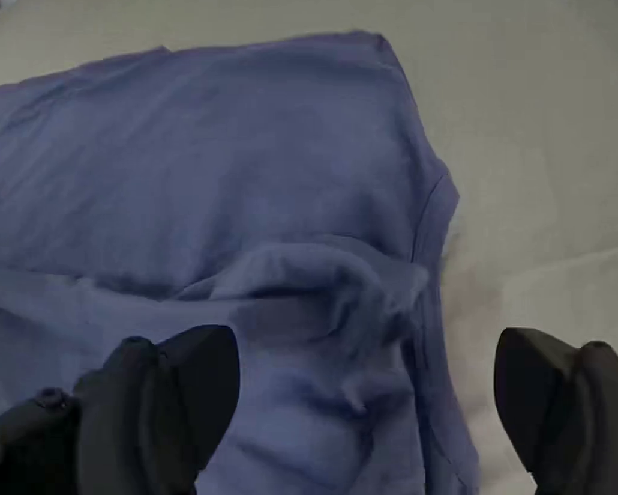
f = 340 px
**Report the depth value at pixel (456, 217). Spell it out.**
twenty-one centimetres

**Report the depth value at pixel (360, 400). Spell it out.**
eighteen centimetres

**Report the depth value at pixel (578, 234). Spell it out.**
nineteen centimetres

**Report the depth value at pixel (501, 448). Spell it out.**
fifteen centimetres

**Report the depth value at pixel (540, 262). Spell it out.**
nineteen centimetres

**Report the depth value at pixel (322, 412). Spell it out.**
eighteen centimetres

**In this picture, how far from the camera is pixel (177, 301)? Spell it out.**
twenty-three centimetres

